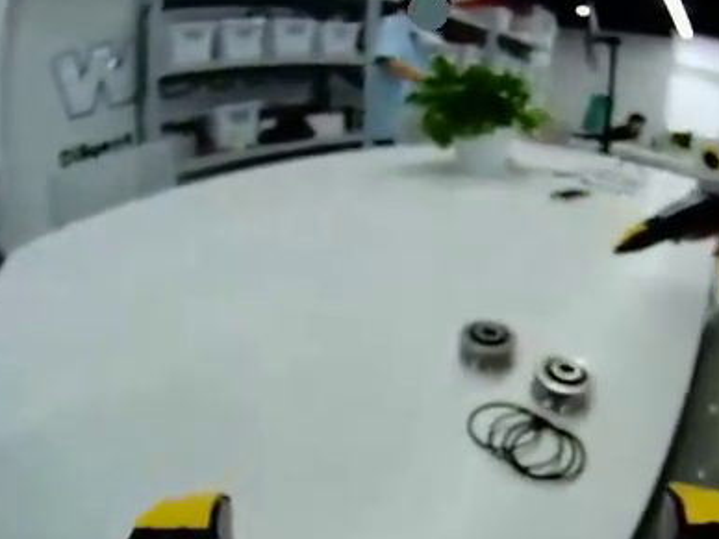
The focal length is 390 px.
**Distance from camera: which is greater, the spot at pixel <530, 12> or the spot at pixel <642, 399>?
[A] the spot at pixel <642, 399>
[B] the spot at pixel <530, 12>**
B

**Distance of the spot at pixel <151, 182> from the lens?
[A] 0.61 meters
[B] 1.20 meters
[C] 0.31 meters**
B

**Work out whether the spot at pixel <373, 15> or the spot at pixel <603, 313> is the more distant one.
[A] the spot at pixel <373, 15>
[B] the spot at pixel <603, 313>**
A

**Is the spot at pixel <445, 62> located more distant from the camera compared to the spot at pixel <360, 87>?
[A] Yes
[B] No**
B

**Measure the straight-line distance from the spot at pixel <445, 62> to the spot at pixel <642, 399>.
[A] 0.56 meters
[B] 1.54 meters
[C] 0.93 meters**
C

